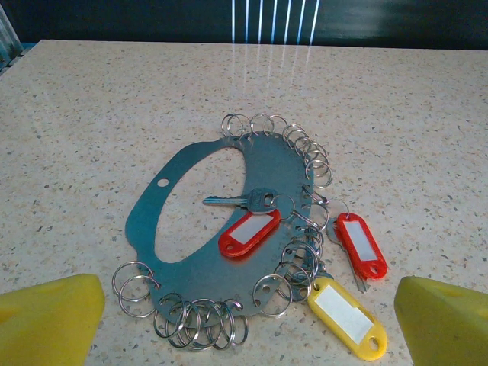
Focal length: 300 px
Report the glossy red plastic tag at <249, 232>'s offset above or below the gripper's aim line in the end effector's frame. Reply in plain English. The TCP, moving up or down in the tool frame to center on the glossy red plastic tag at <249, 232>, needs to go 1.8 inches down.
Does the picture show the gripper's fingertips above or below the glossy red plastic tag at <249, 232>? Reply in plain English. The gripper's fingertips appear below the glossy red plastic tag at <249, 232> in the picture.
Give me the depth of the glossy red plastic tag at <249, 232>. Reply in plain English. The camera sees the glossy red plastic tag at <249, 232> at a depth of 7.7 inches.
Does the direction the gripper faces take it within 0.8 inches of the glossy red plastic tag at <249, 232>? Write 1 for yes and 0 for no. 0
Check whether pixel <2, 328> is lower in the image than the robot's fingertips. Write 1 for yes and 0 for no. 1.
